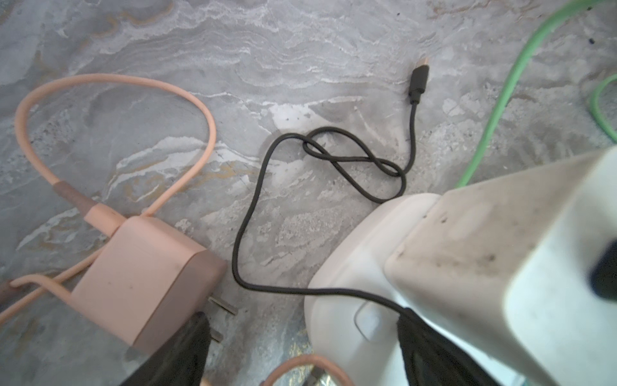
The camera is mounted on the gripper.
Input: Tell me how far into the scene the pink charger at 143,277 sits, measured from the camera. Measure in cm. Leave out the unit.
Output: 9.0
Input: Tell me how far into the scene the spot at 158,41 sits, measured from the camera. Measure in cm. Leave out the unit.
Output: 12.8
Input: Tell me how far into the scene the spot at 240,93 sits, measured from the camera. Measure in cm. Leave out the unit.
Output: 13.1
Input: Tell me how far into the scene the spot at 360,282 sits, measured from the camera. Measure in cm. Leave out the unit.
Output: 9.9
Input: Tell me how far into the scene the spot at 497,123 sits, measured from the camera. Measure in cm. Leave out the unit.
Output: 15.6
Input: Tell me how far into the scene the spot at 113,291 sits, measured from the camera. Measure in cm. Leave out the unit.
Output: 8.9
